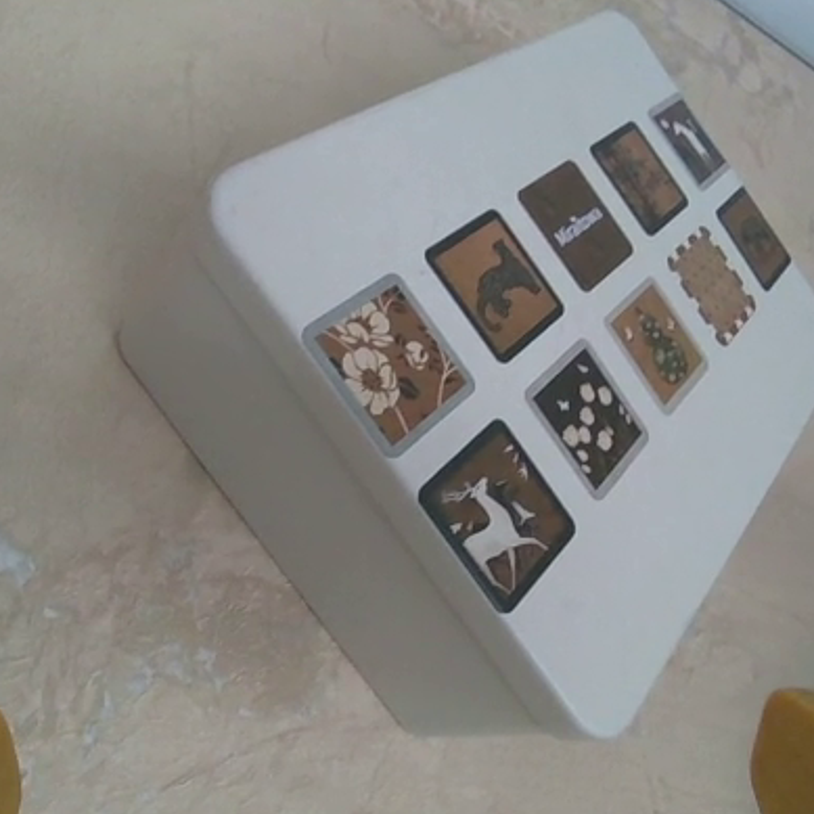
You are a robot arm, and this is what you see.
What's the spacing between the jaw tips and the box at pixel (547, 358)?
6.6 inches
